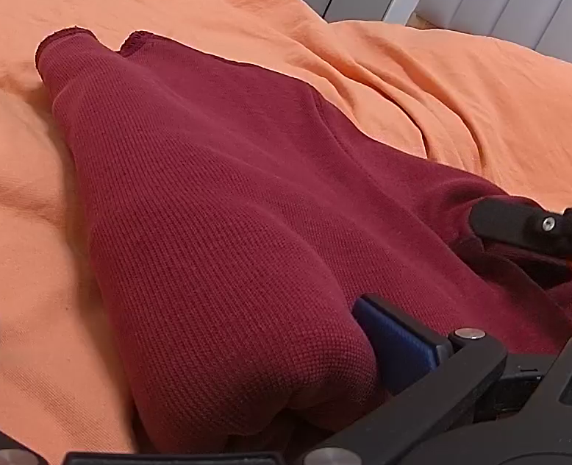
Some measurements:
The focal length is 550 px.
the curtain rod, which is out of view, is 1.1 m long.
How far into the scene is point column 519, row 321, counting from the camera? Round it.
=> 21 cm
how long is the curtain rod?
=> 1.1 m
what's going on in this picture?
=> a black gripper is holding part of a dark red ribbed garment that's lying on rumpled orange fabric.
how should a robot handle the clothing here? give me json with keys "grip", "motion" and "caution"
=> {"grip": "pinch a fold of the fabric gently but firmly", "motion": "lift slowly and let the cloth hang freely", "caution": "don't drag up the sheet underneath or snag the knit"}
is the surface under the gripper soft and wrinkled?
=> yes, it's wrinkled fabric
